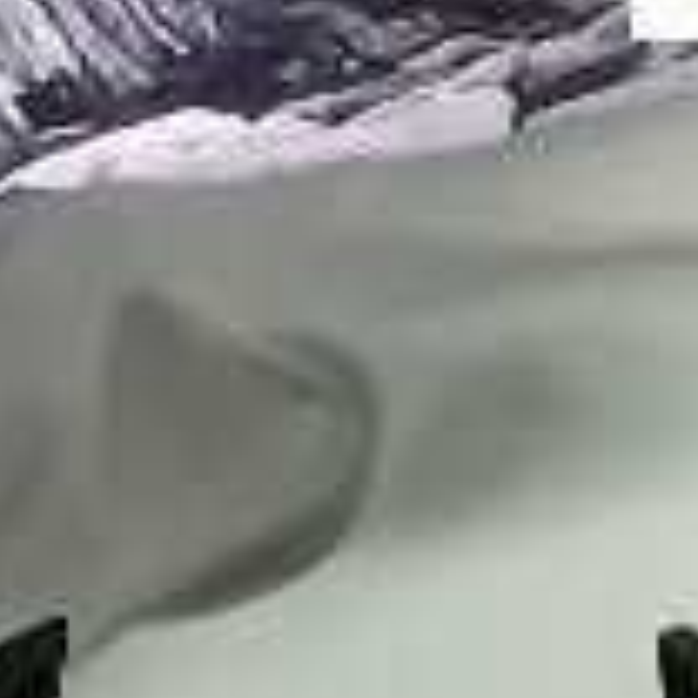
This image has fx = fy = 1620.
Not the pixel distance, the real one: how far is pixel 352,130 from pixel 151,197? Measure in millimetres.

32

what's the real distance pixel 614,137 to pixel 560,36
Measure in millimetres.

20

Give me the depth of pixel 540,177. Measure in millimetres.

253

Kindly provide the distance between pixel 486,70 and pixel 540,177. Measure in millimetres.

21

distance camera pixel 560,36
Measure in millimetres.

246

